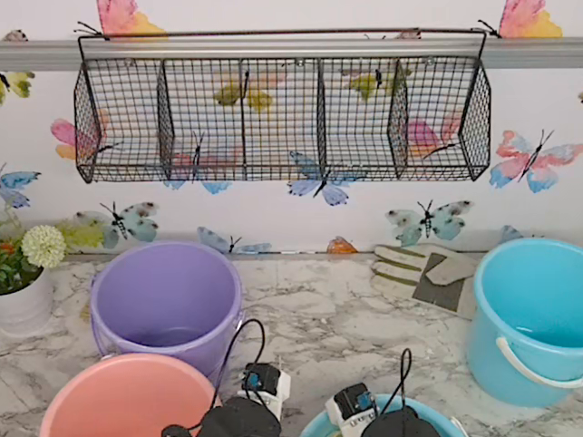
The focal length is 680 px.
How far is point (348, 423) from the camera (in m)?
0.738
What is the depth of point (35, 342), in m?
1.120
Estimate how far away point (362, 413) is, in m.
0.725
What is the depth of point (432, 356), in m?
1.097
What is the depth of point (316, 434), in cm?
78.9
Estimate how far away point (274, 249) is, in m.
1.279
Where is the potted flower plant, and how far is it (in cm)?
(4, 272), 102.0 cm
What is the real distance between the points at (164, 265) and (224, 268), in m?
0.087
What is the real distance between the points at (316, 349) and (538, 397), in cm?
34.7
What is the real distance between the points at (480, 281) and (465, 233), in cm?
31.6
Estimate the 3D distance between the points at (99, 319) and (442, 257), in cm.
62.9
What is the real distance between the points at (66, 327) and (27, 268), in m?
0.120
